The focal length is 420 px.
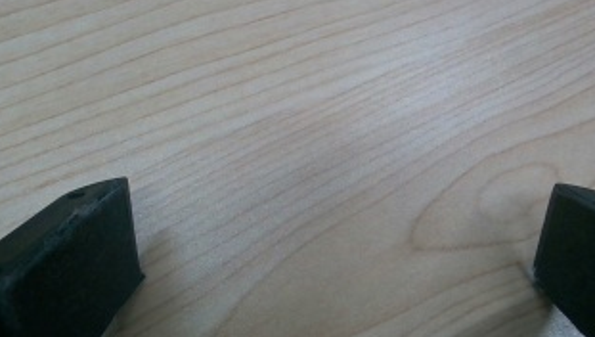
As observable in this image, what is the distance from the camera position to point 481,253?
3.83 inches

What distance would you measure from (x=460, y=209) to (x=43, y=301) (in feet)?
0.291

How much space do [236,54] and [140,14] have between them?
0.114 ft

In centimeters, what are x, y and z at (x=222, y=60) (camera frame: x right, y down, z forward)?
(-2.2, -3.2, 12.3)

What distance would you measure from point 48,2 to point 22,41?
0.016 metres

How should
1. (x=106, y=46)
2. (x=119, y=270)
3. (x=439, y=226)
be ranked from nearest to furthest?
(x=119, y=270)
(x=439, y=226)
(x=106, y=46)

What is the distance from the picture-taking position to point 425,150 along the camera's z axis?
11.0cm

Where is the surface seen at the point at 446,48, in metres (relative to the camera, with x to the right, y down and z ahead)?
(0.045, -0.036, 0.126)

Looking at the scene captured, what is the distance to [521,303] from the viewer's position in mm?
92

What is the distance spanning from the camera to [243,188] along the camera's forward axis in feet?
0.342

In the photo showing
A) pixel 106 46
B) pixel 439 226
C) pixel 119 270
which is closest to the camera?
pixel 119 270

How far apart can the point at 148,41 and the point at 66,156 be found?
0.138 ft

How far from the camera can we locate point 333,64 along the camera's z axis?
0.402ft

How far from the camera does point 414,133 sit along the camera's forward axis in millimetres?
112

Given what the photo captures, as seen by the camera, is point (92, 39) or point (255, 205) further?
point (92, 39)

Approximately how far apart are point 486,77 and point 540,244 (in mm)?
55

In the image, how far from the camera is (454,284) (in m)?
0.094

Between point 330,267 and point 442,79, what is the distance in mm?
64

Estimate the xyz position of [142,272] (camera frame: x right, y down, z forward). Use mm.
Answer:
(-35, 24, 94)

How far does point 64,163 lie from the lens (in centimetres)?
10.7

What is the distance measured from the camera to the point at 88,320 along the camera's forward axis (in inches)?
2.71

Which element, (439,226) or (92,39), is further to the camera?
(92,39)
